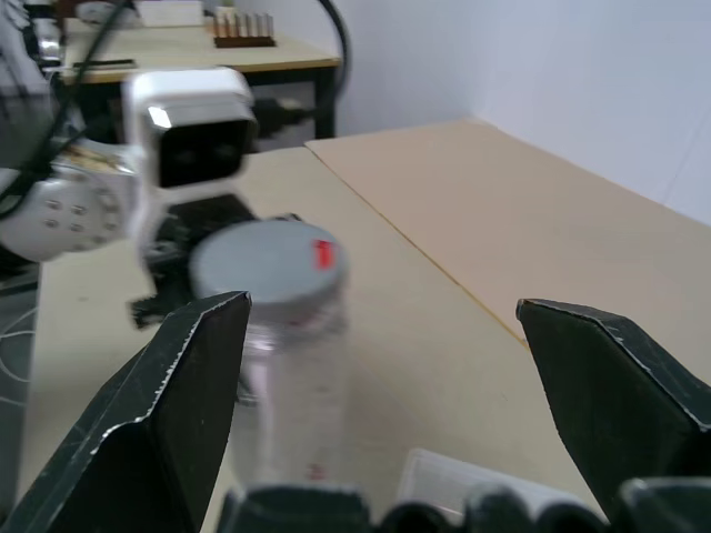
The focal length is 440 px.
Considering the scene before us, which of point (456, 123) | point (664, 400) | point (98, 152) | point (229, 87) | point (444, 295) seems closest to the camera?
point (664, 400)

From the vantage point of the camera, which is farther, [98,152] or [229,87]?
[98,152]

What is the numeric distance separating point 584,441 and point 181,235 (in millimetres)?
162

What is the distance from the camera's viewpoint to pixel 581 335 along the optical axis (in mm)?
79

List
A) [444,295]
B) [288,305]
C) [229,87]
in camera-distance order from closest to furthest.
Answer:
[288,305] → [229,87] → [444,295]

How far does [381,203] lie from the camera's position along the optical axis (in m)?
0.58

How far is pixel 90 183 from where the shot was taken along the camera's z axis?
23.5 cm

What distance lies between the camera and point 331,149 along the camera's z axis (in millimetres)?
735

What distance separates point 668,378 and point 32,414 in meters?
0.37

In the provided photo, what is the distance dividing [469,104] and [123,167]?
2.596 ft

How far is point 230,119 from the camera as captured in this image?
0.17 metres

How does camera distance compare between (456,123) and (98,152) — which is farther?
(456,123)

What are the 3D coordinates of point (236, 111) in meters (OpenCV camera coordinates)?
(-0.044, -0.061, 0.172)

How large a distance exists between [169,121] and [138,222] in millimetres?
60

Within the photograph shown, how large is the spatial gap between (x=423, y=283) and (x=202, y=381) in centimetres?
39.0

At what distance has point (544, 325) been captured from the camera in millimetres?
91

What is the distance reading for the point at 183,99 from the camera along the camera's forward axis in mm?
166

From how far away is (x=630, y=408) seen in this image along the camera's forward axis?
0.07 meters

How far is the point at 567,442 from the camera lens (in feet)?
0.28

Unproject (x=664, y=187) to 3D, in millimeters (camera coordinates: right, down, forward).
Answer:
(436, -111, 600)

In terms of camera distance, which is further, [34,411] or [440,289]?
[440,289]

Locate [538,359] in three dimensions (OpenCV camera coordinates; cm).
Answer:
(4.1, 2.0, 9.5)

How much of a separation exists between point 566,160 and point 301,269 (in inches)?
28.57
